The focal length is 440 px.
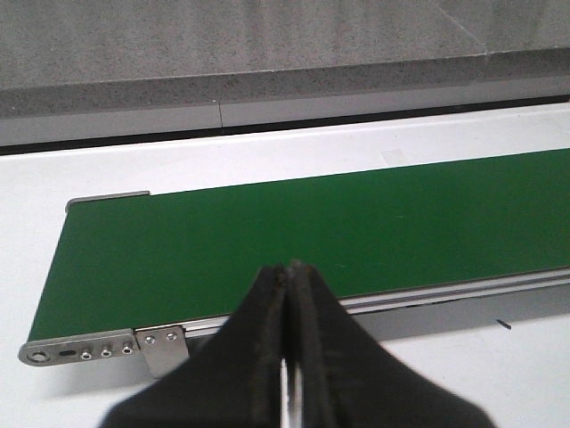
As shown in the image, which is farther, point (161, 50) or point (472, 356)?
point (161, 50)

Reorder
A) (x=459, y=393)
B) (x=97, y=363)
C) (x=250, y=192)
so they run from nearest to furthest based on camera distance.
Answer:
1. (x=459, y=393)
2. (x=97, y=363)
3. (x=250, y=192)

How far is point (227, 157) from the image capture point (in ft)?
1.96

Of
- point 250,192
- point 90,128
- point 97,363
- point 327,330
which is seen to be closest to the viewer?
point 327,330

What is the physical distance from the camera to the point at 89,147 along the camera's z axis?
621 mm

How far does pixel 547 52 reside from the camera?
0.62 metres

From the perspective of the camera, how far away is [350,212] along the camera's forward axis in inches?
16.29

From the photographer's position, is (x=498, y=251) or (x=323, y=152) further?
(x=323, y=152)

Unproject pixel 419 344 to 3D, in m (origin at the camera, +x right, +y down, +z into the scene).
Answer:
(0.118, 0.132, 0.387)

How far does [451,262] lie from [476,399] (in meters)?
0.11

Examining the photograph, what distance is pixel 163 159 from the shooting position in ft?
1.95

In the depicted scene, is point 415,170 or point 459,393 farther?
point 415,170

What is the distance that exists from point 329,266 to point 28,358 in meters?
0.23

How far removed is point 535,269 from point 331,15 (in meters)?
0.52

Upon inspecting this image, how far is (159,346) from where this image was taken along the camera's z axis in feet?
1.09

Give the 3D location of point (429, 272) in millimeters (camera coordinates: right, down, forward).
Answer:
(117, 64, 357)

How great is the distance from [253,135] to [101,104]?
205 mm

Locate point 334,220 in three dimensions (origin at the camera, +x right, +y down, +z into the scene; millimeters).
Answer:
(45, 25, 406)

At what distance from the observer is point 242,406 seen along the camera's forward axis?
0.190 ft

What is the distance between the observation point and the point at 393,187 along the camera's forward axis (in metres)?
0.44

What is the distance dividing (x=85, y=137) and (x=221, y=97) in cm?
20.0

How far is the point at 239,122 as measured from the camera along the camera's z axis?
0.63 m

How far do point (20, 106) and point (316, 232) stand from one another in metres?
0.43
